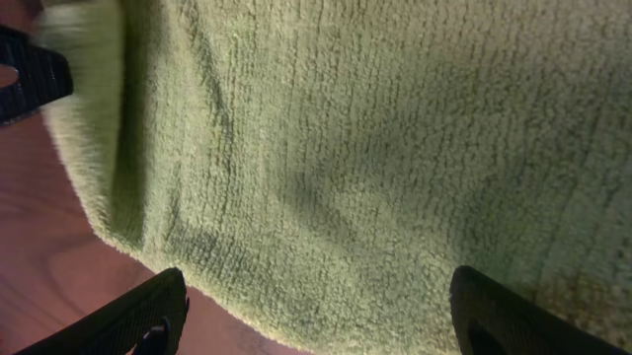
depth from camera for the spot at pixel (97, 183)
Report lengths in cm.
The spot at pixel (97, 183) sits about 14.8 cm away.
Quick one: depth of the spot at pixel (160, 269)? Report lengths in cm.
Approximately 14.8 cm.
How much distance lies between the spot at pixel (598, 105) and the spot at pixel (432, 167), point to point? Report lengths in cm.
Approximately 4.2 cm.
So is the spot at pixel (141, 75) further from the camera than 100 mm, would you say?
yes
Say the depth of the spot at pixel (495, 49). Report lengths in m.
I'd say 0.086 m.
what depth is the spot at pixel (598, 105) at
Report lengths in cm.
About 7.8 cm from the camera.
